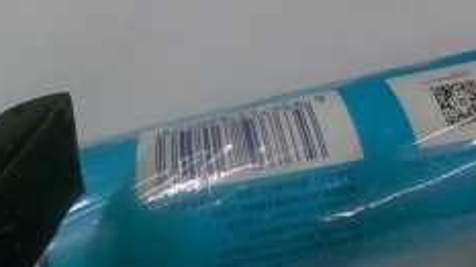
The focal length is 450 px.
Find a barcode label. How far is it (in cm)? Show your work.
Position in the image: (291, 135)
Edges: (136, 167), (353, 123)
Size in the image = sqrt((353 - 136)**2 + (167 - 123)**2) = 221 px
True size ~ 6.1 cm
Depth = focal length * true size / size in the image = 450 * 6.1 / 221 = 12.4 cm
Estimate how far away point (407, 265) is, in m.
0.159
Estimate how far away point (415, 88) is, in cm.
13.1
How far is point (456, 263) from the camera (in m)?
0.159
